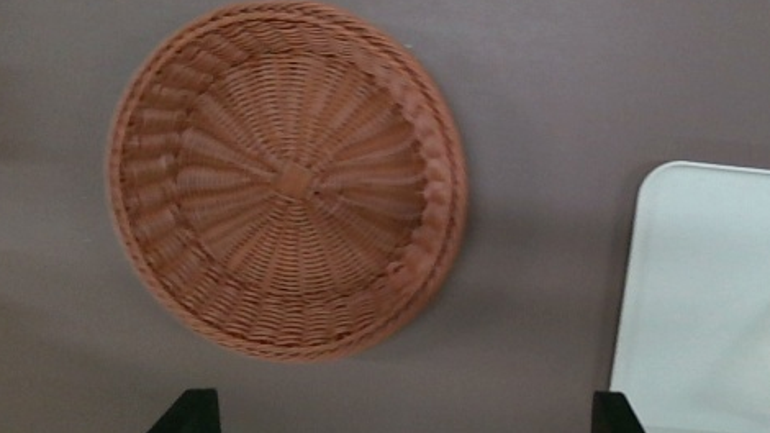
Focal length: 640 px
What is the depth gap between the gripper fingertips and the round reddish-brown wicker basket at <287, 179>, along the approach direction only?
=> Approx. 388 mm.
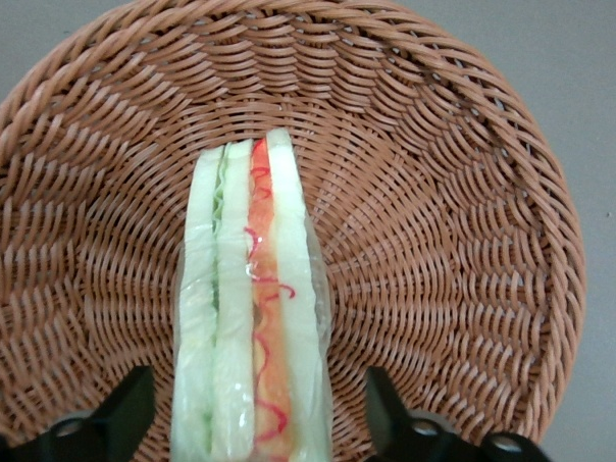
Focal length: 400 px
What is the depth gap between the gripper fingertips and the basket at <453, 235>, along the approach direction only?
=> Approx. 66 mm.
